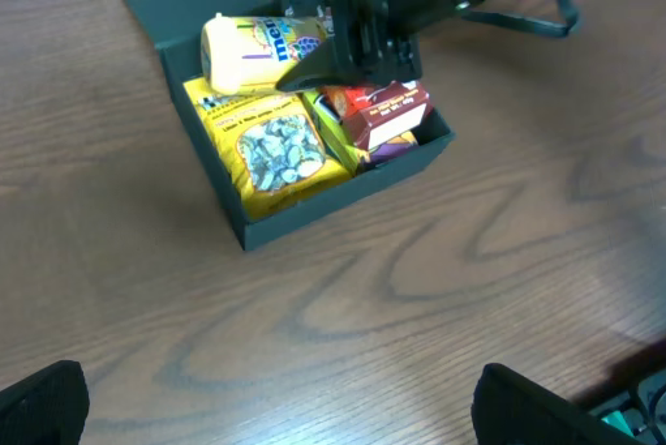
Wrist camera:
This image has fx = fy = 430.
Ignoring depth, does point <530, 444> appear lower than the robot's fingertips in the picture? yes
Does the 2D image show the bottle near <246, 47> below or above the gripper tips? above
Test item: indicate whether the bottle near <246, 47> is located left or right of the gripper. left
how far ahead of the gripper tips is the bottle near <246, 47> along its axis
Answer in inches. 12.9
